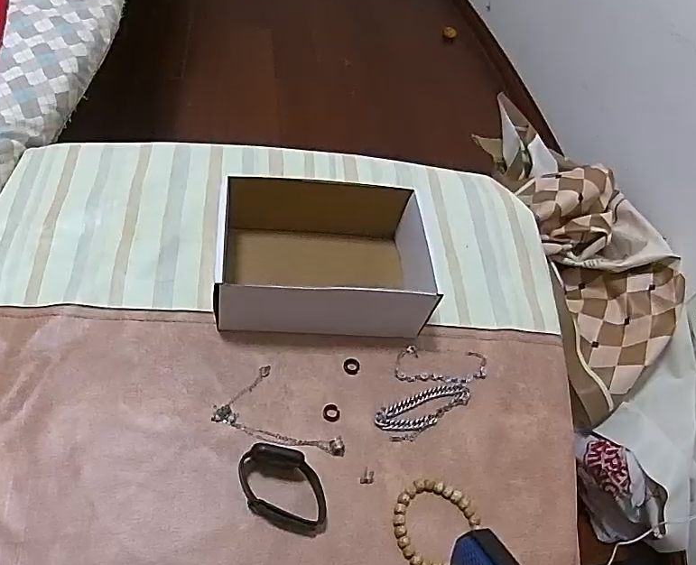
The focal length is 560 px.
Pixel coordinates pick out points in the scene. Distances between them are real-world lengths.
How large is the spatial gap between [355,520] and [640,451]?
0.60m

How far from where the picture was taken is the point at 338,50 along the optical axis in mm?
1589

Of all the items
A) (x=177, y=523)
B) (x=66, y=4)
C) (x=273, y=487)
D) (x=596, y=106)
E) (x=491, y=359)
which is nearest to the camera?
(x=177, y=523)

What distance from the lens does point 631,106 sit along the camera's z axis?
3.546ft

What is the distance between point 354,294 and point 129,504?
23.2cm

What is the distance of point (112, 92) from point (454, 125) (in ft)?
2.98

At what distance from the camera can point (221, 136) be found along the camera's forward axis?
1.26m

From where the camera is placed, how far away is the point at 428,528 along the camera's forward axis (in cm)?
39.5

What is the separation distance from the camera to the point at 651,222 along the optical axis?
40.79 inches

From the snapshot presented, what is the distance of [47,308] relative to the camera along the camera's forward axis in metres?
0.43

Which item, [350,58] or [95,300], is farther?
[350,58]

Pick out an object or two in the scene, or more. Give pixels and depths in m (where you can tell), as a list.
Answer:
- thin necklace [227, 415]
- empty white cardboard box [328, 305]: 0.436 m
- black wristband [282, 488]: 0.390 m
- wooden bead bracelet [423, 527]
- thin silver bracelet [431, 377]
- tiny earring [366, 476]: 0.407 m

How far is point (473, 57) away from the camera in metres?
1.74

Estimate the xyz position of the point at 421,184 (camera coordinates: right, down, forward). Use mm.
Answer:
(84, -110, 613)

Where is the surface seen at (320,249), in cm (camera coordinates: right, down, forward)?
(-2.6, -3.1, 52.8)

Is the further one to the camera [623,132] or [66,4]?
[623,132]

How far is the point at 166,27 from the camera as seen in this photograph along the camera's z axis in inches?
60.33

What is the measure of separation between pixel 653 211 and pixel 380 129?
0.69 m
